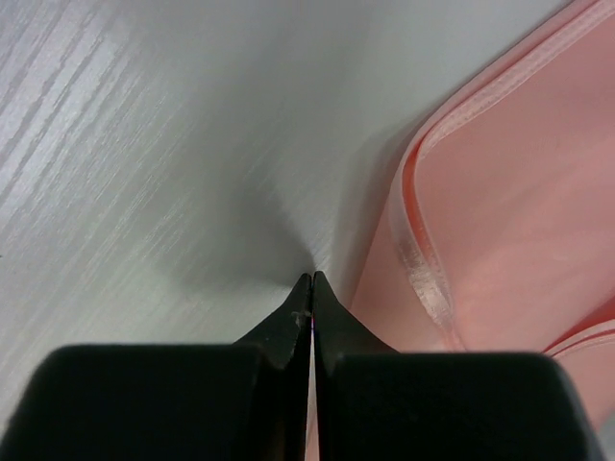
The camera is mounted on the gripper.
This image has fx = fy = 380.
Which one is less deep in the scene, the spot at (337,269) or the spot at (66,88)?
The spot at (66,88).
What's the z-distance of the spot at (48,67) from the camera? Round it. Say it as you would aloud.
Ten centimetres.
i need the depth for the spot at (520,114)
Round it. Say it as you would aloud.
Fifteen centimetres.
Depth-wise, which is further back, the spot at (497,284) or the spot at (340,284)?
The spot at (497,284).
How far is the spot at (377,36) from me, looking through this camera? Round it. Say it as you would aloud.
Twelve centimetres.
